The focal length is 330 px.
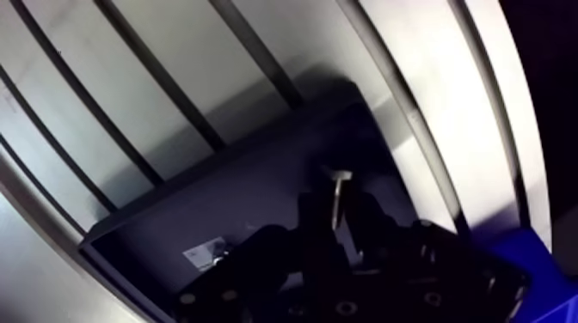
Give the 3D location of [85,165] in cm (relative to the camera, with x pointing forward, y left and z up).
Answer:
(19.8, 13.0, 0.0)

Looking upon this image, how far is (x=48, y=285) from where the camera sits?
0.872 feet

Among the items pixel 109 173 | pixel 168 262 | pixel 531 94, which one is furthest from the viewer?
pixel 168 262

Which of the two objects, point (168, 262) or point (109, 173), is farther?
point (168, 262)

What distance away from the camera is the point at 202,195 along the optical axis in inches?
7.61

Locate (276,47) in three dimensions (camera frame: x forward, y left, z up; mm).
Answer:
(154, 0, 57)

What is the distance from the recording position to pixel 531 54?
0.458 ft

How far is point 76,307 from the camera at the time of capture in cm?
28.0

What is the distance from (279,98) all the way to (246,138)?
2.7cm

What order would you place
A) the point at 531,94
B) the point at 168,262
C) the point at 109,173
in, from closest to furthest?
the point at 531,94 < the point at 109,173 < the point at 168,262

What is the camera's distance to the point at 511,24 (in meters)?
0.133

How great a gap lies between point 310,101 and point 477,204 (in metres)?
0.134

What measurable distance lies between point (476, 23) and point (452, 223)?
132mm

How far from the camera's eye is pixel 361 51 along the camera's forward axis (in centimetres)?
15.2

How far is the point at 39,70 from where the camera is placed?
0.165 metres

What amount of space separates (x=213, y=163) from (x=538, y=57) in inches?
7.77

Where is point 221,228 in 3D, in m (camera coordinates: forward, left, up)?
(0.205, 0.035, -0.041)

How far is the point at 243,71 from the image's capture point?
6.38 inches

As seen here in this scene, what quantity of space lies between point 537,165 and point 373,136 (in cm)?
12.6

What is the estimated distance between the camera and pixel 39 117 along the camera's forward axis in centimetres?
18.1

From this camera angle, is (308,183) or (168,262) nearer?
(308,183)

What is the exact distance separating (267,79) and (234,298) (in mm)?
108

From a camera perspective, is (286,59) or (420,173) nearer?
(286,59)
